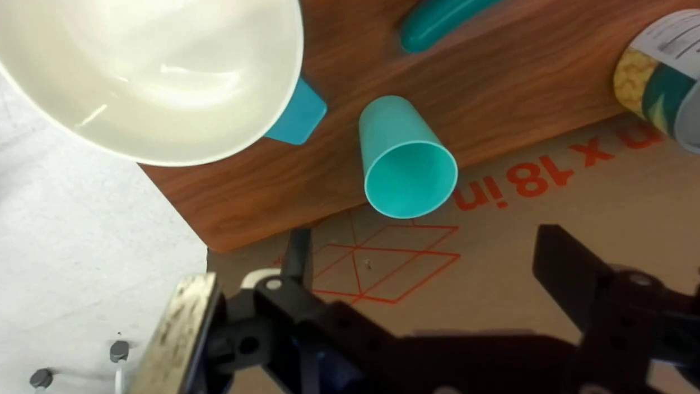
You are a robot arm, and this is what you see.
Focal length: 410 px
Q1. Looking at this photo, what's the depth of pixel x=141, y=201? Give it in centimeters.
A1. ~121.0 centimeters.

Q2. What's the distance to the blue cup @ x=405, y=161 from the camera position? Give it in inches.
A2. ~9.4 inches.

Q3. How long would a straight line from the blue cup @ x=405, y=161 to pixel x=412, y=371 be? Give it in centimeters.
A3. ~17.5 centimeters.

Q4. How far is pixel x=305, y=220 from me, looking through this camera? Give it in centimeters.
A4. ~31.1 centimeters.

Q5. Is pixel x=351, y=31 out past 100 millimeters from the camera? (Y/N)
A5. Y.

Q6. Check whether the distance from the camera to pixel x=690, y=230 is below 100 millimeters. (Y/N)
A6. N.

